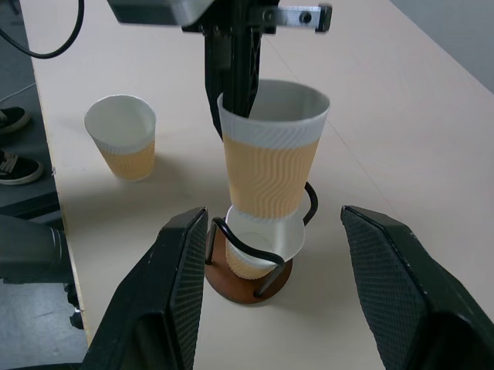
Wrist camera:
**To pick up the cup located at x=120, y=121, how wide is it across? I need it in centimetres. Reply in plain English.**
To grasp the cup located at x=120, y=121, the gripper must open about 7.0 cm.

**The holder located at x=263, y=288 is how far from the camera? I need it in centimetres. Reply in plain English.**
The holder located at x=263, y=288 sits 29.8 cm from the camera.

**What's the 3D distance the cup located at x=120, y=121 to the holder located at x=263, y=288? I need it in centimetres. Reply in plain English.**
The segment joining the cup located at x=120, y=121 and the holder located at x=263, y=288 has a length of 25.4 cm.

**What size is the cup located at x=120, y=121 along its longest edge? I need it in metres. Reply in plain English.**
Measured end to end, the cup located at x=120, y=121 is approximately 0.102 m.

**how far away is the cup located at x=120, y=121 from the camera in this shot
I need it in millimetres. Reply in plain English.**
The range from the camera to the cup located at x=120, y=121 is 365 mm.

